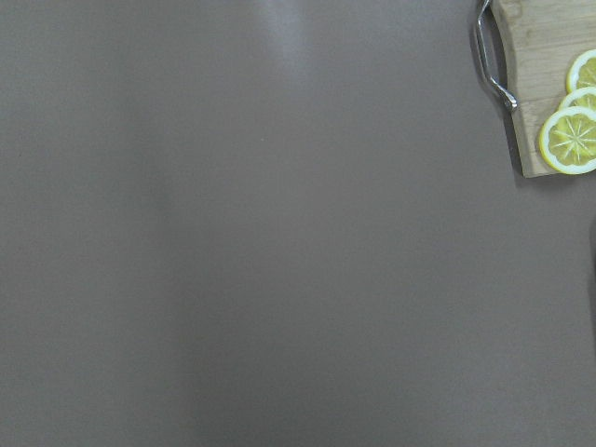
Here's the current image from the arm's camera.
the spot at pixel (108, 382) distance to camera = 37 centimetres
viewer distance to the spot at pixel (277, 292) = 38 centimetres
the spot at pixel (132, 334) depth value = 37 centimetres
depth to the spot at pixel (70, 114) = 38 centimetres
